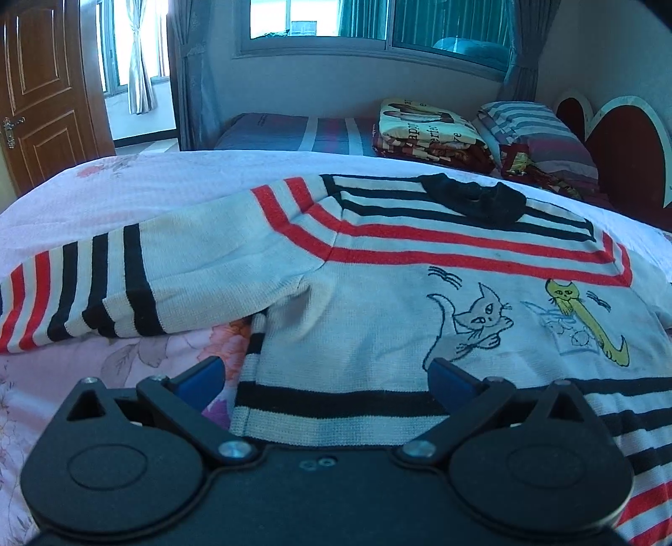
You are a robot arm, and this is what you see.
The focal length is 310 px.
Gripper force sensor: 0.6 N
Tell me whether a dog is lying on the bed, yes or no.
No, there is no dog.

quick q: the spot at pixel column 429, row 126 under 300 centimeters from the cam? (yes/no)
Yes

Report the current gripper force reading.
0.6 N

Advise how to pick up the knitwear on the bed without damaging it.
Grip a gathered fold of the fabric gently and lift slowly so the knit does not snag or stretch.

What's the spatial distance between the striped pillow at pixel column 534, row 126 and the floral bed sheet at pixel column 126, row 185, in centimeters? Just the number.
153.5

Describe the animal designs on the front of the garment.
There are two cartoon cats, one grey with a dark outline and one yellowish-green.

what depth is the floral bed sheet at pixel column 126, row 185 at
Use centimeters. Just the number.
35.6

